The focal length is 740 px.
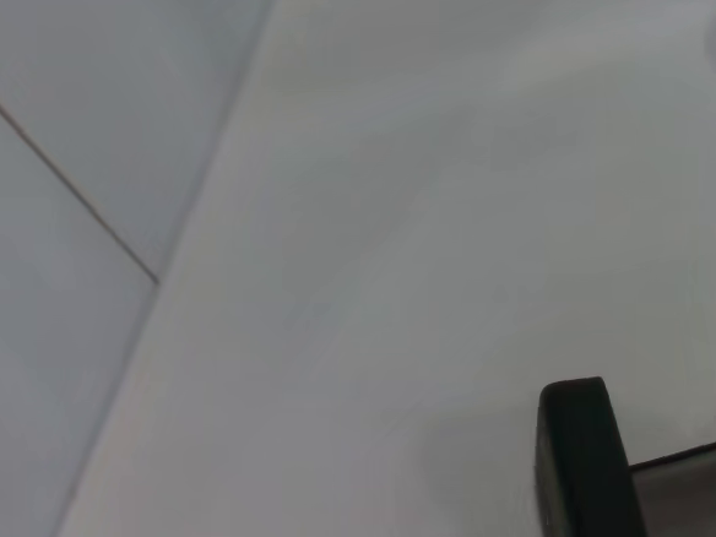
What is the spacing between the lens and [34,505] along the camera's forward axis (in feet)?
1.306

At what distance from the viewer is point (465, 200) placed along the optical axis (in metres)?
0.462

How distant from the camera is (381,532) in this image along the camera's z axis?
0.343m

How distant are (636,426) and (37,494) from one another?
30.6 centimetres

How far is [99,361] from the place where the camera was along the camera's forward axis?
1.472ft

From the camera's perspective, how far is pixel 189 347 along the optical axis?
1.555 feet

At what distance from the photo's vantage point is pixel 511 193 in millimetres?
450

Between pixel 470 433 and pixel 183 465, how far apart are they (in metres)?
0.164

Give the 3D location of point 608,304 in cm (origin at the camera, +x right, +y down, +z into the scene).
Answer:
(12.4, 1.8, 37.4)

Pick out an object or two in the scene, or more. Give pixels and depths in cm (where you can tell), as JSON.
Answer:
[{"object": "case", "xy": [584, 478]}, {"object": "pale wall", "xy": [70, 123], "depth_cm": 43.7}]

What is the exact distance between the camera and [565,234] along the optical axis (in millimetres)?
413

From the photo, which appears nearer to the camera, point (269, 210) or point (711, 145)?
point (711, 145)

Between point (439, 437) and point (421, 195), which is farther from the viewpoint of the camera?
point (421, 195)

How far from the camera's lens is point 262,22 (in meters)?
0.663

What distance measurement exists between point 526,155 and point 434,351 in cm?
14.8

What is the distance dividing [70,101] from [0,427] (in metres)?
0.189

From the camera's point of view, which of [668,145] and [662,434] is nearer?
[662,434]

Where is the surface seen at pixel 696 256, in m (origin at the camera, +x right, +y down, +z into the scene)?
(0.165, -0.006, 0.372)
